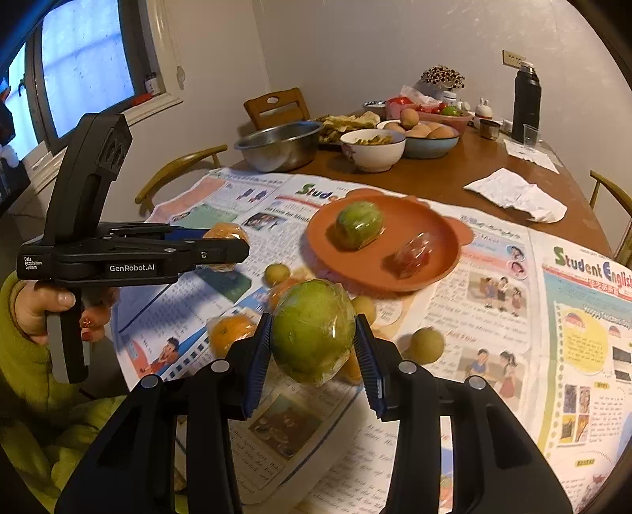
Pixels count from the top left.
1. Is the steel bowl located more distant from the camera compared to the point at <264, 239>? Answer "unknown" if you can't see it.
yes
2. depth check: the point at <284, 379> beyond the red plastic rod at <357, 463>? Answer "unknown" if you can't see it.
unknown
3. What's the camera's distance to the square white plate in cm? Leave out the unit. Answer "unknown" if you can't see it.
unknown
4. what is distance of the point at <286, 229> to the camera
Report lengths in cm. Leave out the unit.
29
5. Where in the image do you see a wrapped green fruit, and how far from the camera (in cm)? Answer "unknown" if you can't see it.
<314, 330>, 10 cm
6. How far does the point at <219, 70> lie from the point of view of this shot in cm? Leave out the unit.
89
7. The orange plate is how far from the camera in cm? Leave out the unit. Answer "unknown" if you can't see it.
20
